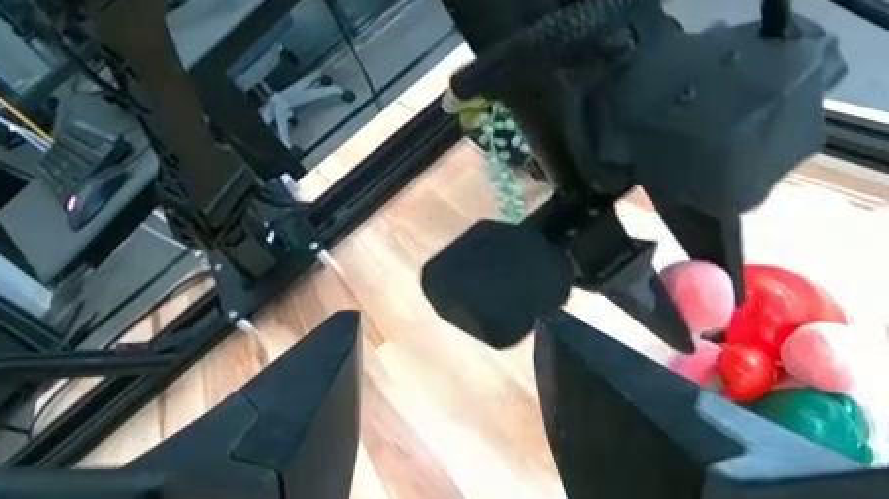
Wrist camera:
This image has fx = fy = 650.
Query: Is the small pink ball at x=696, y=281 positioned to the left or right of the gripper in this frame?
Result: Right.
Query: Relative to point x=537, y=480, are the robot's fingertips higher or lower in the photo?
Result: Higher.
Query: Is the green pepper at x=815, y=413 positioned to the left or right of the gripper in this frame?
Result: Right.
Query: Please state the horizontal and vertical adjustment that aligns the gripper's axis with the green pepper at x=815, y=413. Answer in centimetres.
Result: Right 16.7 cm / down 11.4 cm.
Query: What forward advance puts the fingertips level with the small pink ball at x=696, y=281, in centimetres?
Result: 14.8 cm.
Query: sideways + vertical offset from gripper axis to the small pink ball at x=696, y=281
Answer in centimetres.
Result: Right 11.4 cm / down 6.0 cm.
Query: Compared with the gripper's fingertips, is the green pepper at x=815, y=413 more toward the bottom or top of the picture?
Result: Bottom.
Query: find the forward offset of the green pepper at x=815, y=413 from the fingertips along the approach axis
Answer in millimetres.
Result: 131 mm.
